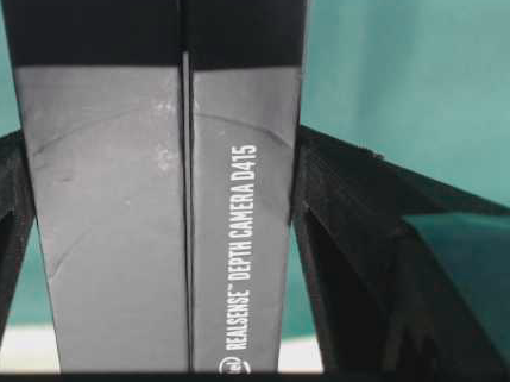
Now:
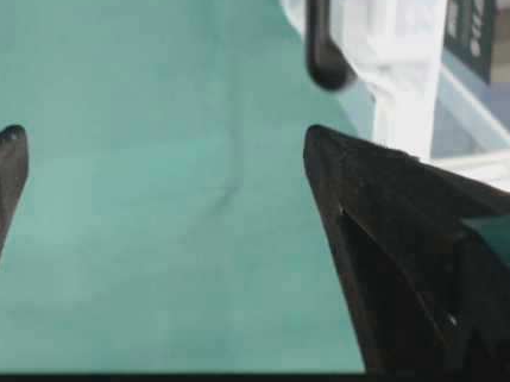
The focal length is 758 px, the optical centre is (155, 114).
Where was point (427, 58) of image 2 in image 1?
out of view
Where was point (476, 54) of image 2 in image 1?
out of view
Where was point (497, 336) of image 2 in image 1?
on the gripper
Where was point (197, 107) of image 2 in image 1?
out of view
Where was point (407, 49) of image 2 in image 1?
out of view
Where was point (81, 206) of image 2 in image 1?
out of view
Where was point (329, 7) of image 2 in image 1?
out of view
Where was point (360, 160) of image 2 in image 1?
on the gripper
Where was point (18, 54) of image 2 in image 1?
out of view
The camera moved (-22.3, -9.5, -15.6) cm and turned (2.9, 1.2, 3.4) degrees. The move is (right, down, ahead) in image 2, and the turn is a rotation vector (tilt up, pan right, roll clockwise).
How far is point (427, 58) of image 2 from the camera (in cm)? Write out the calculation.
Same point in image 1: out of view, so can't triangulate
Estimated depth ≈ 22.4 cm
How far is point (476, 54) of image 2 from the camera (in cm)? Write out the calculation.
Same point in image 1: out of view, so can't triangulate
Estimated depth ≈ 29.0 cm
